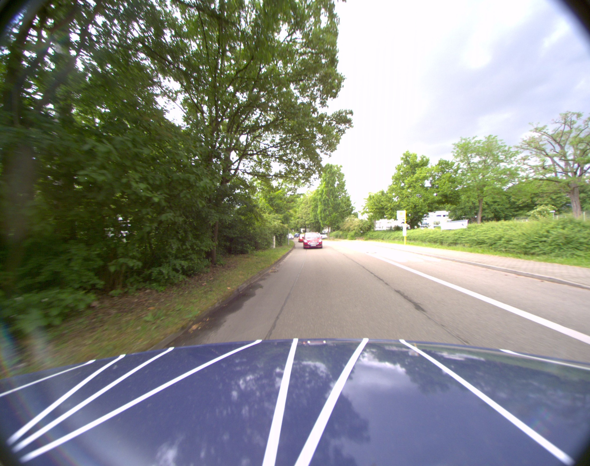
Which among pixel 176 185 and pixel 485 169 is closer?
pixel 176 185

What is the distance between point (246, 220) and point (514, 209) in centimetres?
8531

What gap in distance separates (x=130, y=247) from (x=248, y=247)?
8765 millimetres

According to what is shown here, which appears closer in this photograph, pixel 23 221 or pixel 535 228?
pixel 23 221

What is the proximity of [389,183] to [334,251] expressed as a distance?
17.7 metres

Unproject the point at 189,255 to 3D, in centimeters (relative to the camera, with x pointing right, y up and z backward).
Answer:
(-311, -60, -604)

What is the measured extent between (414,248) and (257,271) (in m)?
14.3

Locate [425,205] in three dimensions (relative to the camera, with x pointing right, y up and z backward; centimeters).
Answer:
(1448, 333, -2316)

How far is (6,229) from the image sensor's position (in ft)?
9.55

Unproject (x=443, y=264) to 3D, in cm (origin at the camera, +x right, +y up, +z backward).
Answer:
(690, -139, -970)

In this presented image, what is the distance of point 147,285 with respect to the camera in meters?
4.82

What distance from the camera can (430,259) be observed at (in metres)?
11.7

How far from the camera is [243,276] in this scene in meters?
7.22

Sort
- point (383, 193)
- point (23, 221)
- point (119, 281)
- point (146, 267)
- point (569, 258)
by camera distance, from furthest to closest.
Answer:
point (383, 193), point (569, 258), point (146, 267), point (119, 281), point (23, 221)

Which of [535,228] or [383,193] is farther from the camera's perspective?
[383,193]

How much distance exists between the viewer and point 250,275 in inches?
294

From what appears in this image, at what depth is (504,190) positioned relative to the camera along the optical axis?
982 inches

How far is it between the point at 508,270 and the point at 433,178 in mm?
22973

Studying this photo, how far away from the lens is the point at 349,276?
25.4ft

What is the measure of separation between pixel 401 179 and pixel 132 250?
1214 inches

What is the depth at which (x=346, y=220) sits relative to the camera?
47.2 m

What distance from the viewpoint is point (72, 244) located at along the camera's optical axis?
4.37 metres

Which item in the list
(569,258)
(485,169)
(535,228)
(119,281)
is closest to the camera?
(119,281)
